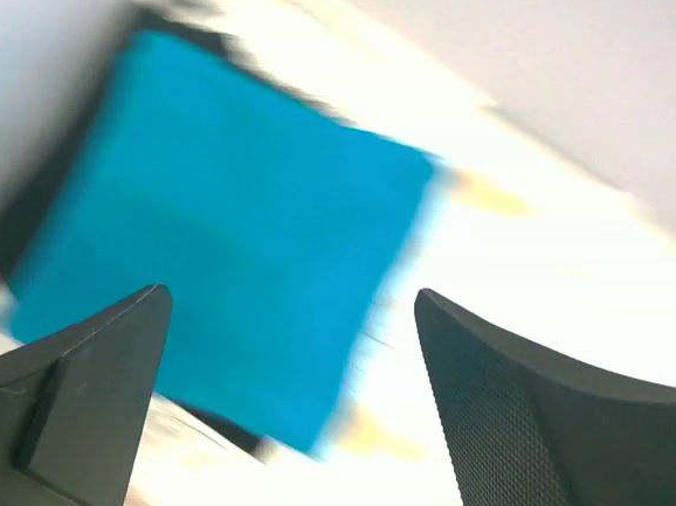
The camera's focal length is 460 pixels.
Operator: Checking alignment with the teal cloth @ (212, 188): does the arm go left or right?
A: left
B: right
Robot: A
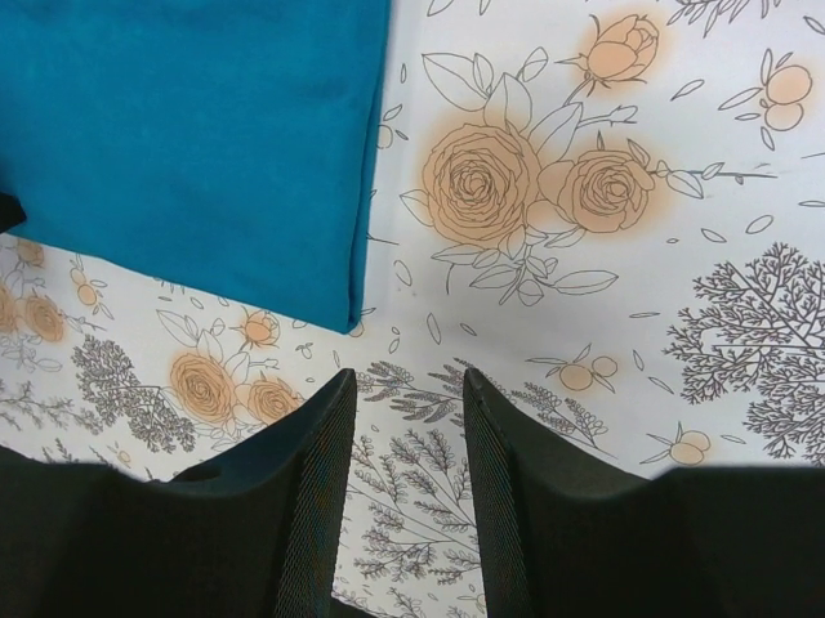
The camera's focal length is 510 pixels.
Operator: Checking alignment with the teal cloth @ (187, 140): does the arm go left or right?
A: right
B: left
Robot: B
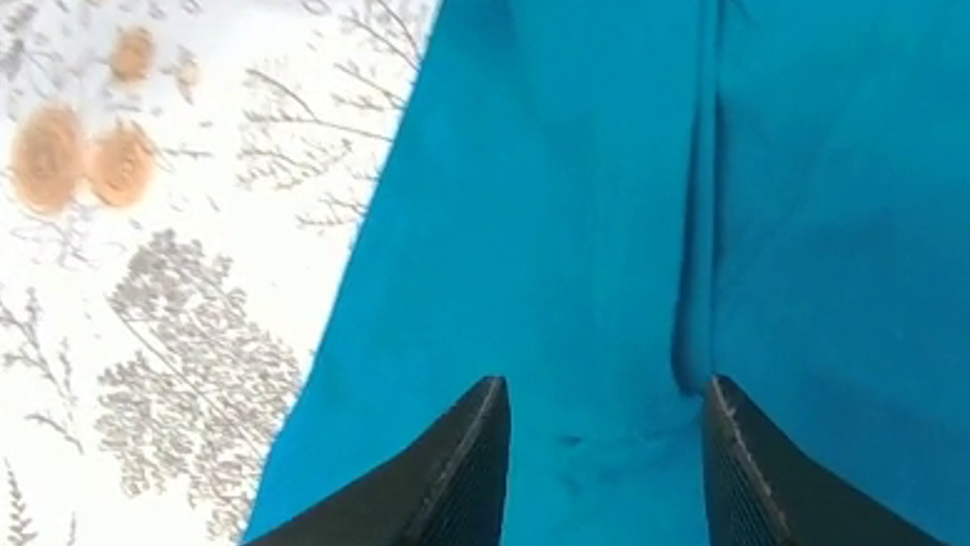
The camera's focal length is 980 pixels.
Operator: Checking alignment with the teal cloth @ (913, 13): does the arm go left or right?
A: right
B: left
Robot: A
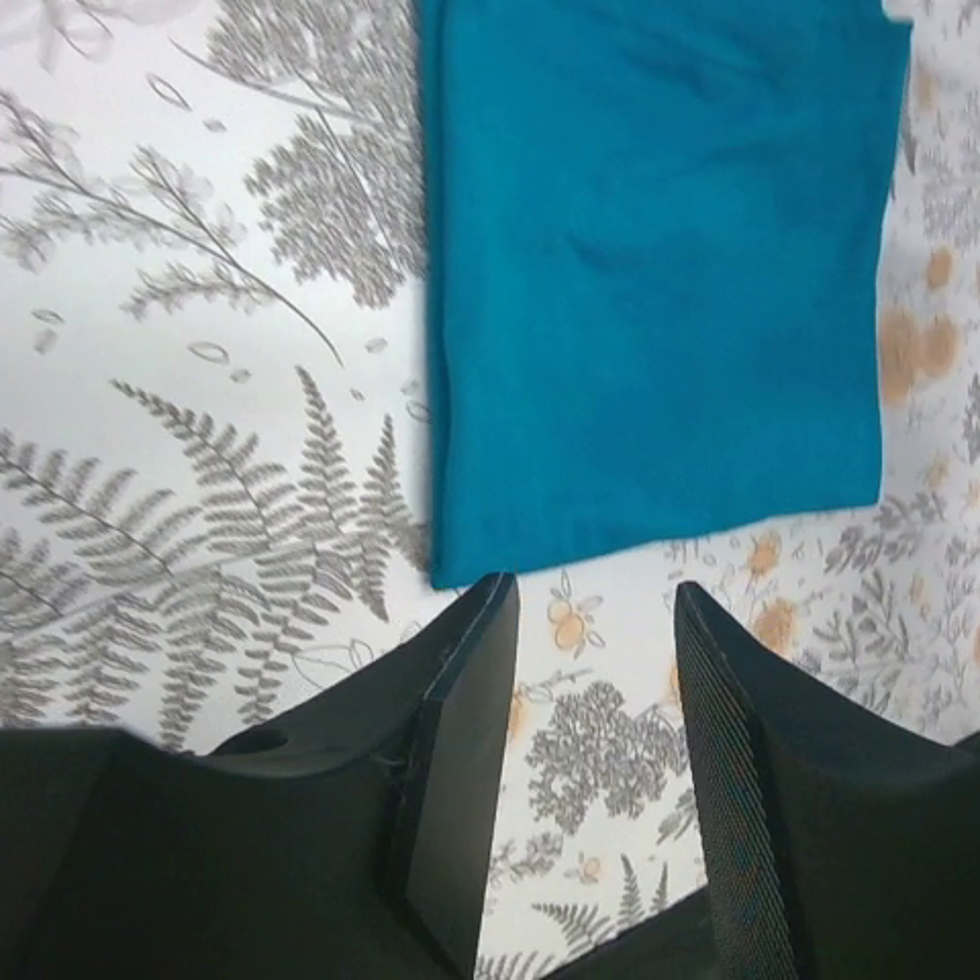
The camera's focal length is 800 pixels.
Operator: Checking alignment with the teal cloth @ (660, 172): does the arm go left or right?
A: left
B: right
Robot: B
